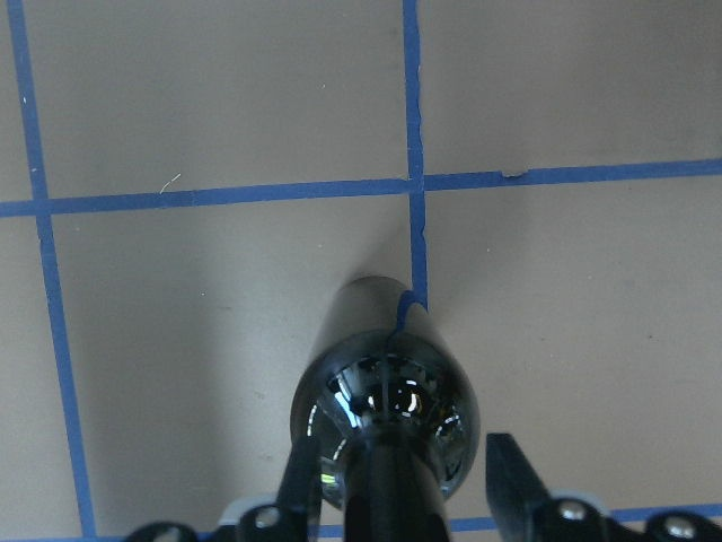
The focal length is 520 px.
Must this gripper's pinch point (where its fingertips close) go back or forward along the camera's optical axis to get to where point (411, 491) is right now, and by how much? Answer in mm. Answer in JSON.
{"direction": "back", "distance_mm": 22}

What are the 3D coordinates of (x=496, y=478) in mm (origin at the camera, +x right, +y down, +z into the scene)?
(36, 59, 145)

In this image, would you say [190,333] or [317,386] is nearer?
[317,386]

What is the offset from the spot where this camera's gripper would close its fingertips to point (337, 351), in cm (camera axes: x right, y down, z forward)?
(-2.2, -2.8, 3.7)

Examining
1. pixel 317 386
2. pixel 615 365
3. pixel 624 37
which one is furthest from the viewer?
pixel 615 365

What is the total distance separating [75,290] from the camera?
34.5 cm

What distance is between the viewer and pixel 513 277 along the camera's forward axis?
343mm

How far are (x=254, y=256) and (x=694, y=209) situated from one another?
0.941ft

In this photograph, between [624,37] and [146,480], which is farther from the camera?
[146,480]

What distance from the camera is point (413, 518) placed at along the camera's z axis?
0.126 meters

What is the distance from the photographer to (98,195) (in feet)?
1.102

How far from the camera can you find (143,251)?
1.119 ft

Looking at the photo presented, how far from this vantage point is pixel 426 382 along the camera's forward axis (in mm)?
185

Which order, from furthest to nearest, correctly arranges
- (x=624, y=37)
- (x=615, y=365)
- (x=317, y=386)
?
(x=615, y=365), (x=624, y=37), (x=317, y=386)

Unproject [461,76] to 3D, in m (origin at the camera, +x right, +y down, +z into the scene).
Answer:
(0.058, -0.119, 0.324)

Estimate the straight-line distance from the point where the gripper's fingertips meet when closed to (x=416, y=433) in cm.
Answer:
1.8

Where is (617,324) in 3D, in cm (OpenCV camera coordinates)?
(16.7, 3.8, 34.7)

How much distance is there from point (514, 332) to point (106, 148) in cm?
29.1

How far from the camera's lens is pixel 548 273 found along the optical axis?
342 mm

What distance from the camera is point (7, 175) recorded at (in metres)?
0.334

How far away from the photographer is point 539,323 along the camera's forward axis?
347mm

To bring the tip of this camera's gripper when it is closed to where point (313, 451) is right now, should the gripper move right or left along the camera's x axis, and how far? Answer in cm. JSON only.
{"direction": "left", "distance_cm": 2.6}

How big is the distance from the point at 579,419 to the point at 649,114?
0.673ft

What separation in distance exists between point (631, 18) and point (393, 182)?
0.176 metres

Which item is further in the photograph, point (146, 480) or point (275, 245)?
point (146, 480)

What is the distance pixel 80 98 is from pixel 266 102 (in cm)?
11.7

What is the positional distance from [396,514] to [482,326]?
0.762 ft
